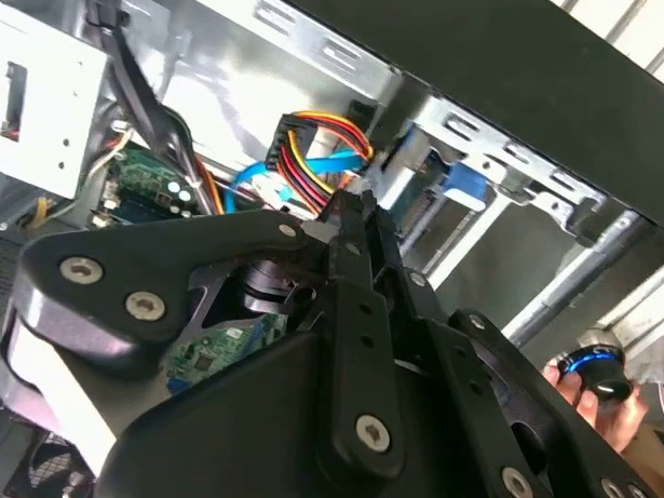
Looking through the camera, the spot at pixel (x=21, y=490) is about 30.9 cm away.
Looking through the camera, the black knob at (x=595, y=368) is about 41.4 cm away.
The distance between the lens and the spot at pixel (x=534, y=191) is 17.4 cm.
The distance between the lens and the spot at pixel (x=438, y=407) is 8.4 cm.
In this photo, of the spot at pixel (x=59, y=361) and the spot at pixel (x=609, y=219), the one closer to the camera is the spot at pixel (x=59, y=361).
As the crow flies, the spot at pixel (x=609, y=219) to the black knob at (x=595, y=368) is 31.5 cm.
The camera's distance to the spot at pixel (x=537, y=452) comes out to 9.6 cm.
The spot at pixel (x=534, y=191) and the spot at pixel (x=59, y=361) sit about 17.1 cm from each other.
